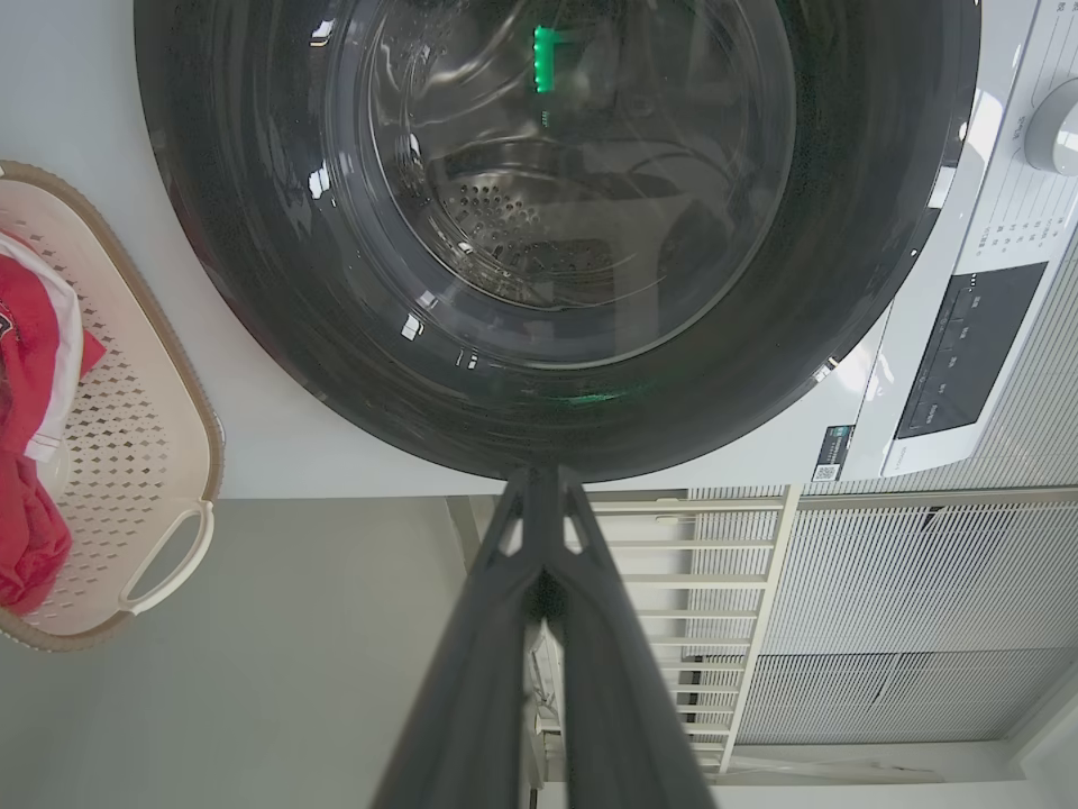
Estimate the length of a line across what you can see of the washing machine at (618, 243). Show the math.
Actual span ≈ 63.6 cm
Endpoints: (191, 243), (1066, 243)
Apparent span = 1066 - 191 = 875 px
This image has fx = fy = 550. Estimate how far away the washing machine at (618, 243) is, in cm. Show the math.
Depth = focal length × actual span / apparent span = 550 × 63.6 / 875 = 40.0 cm
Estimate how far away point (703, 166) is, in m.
0.379
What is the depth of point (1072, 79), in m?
0.324
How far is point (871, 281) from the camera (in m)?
0.362
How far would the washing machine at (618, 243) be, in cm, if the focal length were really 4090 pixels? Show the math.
Depth = focal length × actual span / apparent span = 4090 × 63.6 / 875 = 297.3 cm
